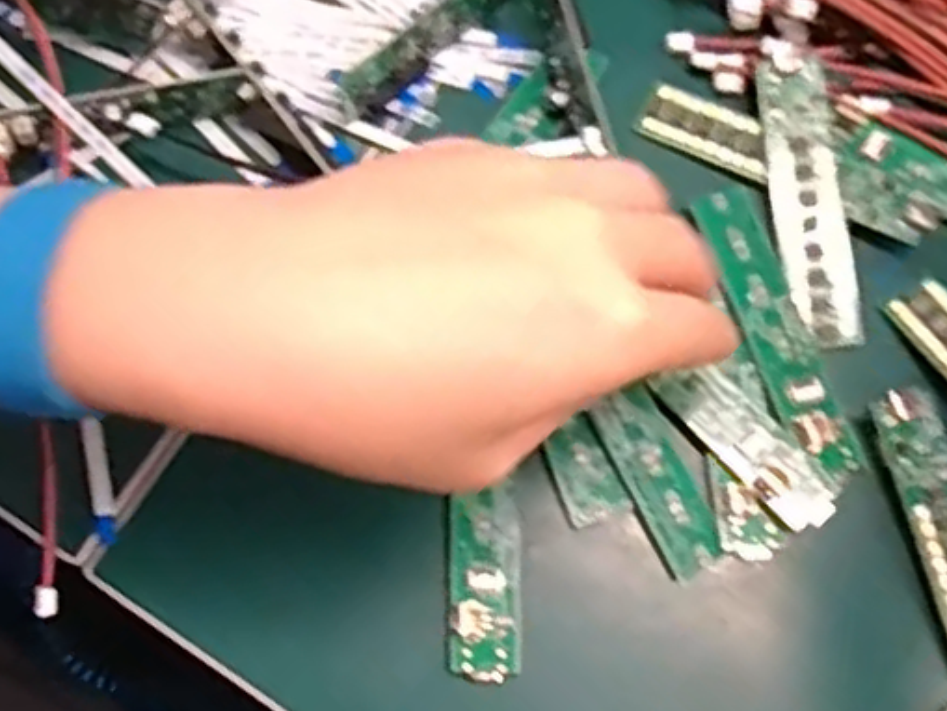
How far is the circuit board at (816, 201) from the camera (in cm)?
30.6
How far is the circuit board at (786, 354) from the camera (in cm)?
29.8
